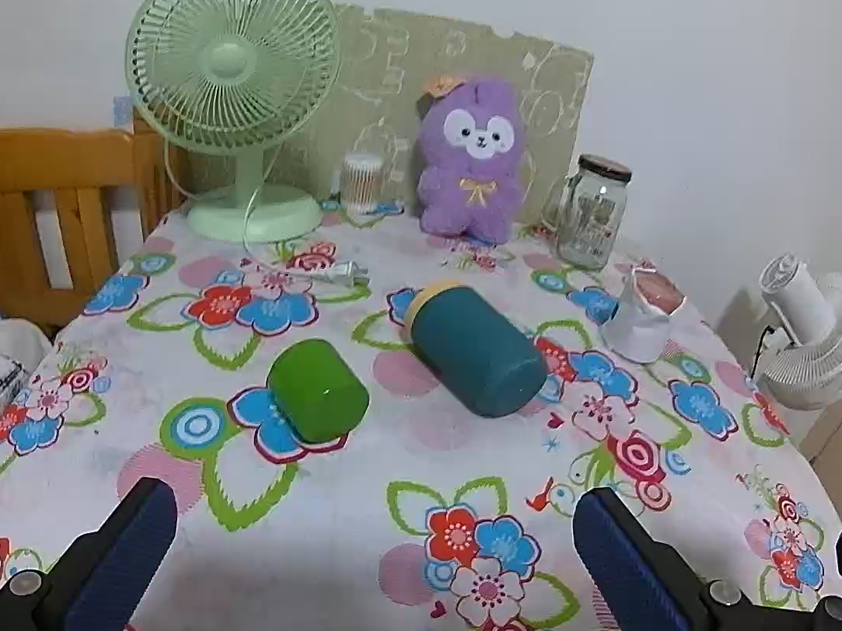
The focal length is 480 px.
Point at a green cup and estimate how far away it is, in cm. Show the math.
Position in the image: (318, 392)
Edge pixels: (283, 351), (348, 433)
Size in the image = √((348 - 283)² + (433 - 351)²) = 105 px
Physical size ≈ 6.7 cm
Depth = focal length · physical size / size in the image = 480 · 6.7 / 105 = 30.6 cm
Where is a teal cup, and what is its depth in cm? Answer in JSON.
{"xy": [476, 348], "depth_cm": 32.9}
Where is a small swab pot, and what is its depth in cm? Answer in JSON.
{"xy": [362, 180], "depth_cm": 61.6}
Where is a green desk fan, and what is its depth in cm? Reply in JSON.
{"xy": [234, 92], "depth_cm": 39.4}
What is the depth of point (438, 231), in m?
0.598
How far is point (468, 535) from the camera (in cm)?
25.7
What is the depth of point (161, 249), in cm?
50.1
